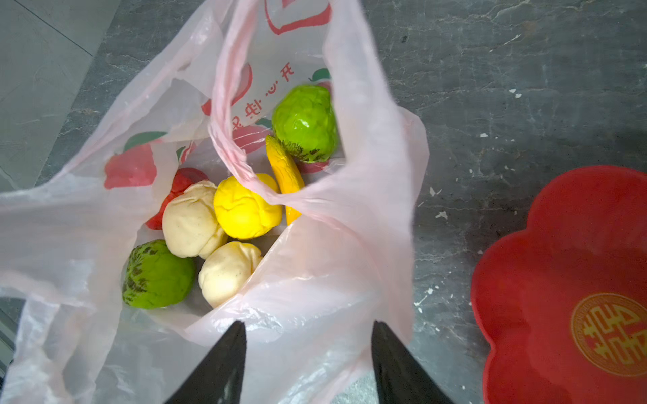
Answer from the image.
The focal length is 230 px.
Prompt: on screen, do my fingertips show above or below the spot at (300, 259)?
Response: Below

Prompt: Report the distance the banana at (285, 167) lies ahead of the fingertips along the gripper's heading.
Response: 17.0 centimetres

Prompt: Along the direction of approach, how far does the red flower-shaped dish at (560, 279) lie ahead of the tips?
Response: 8.8 centimetres

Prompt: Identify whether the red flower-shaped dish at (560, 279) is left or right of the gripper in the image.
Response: Right

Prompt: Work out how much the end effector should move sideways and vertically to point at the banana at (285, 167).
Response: Left by 2.4 centimetres, up by 0.9 centimetres

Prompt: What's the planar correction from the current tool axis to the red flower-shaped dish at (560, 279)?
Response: Right by 22.7 centimetres, down by 6.2 centimetres

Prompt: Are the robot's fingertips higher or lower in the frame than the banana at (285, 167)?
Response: Lower

